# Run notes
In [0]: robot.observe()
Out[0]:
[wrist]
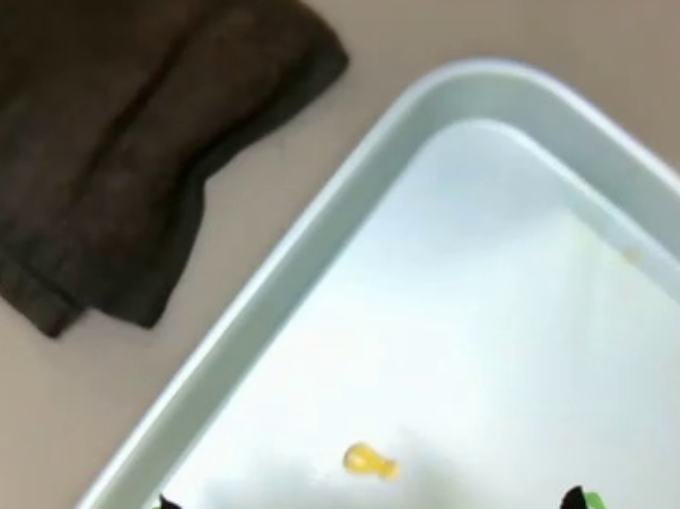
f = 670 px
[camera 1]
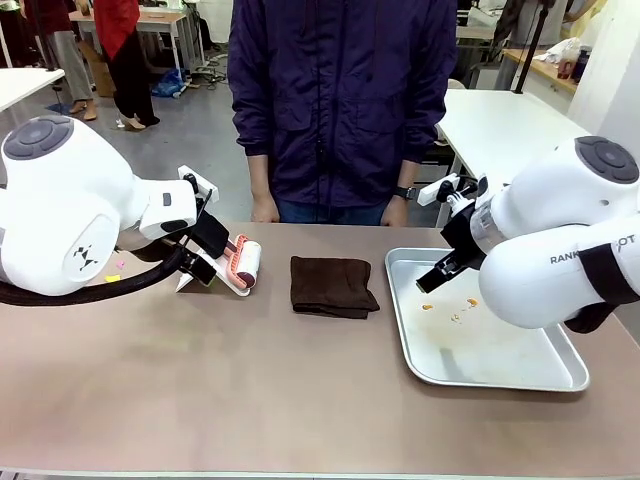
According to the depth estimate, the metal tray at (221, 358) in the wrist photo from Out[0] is 22.5 centimetres from the camera.
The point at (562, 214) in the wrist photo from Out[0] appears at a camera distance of 27.2 centimetres.
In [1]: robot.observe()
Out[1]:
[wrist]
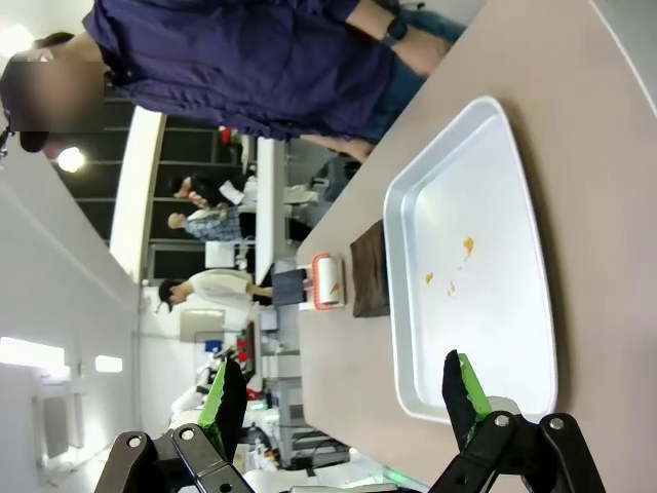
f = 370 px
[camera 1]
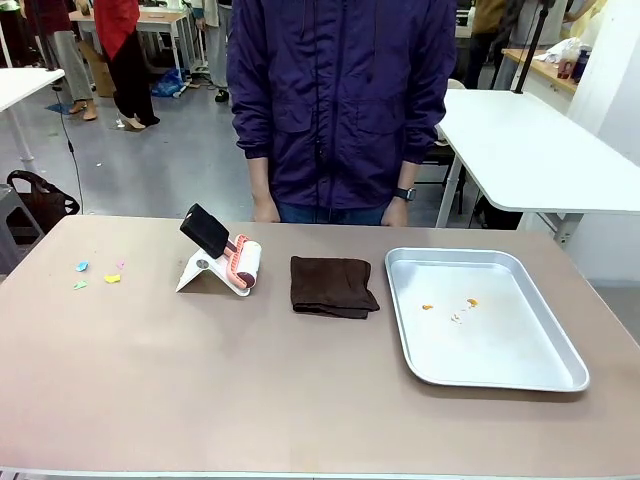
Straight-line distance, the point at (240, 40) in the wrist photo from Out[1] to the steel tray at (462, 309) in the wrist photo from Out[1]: 57.0 centimetres.
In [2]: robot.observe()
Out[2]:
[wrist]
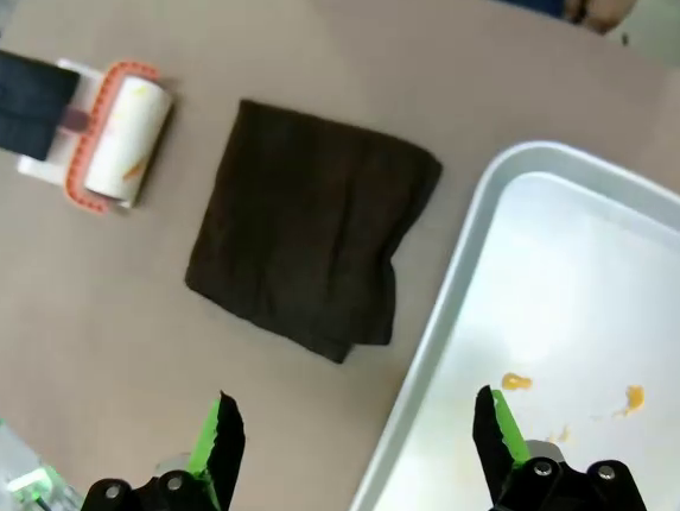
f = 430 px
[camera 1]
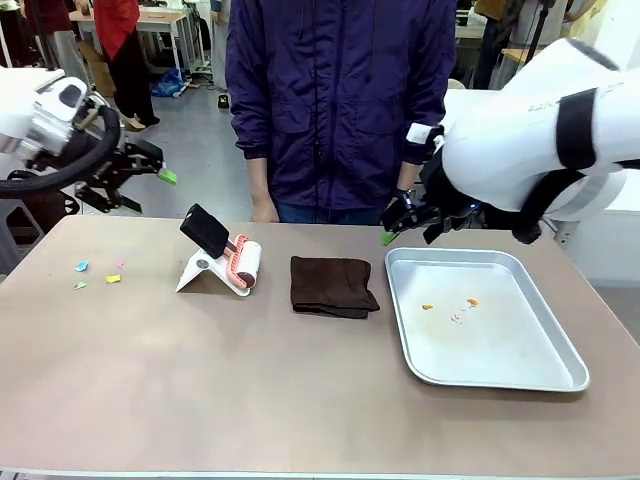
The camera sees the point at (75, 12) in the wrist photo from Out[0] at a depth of 26.1 centimetres.
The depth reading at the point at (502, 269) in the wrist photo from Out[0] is 26.3 centimetres.
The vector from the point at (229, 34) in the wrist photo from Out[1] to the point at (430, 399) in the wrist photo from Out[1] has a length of 68.3 centimetres.
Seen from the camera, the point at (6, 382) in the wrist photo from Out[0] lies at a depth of 23.6 centimetres.
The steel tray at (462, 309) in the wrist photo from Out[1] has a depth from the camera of 44.5 centimetres.
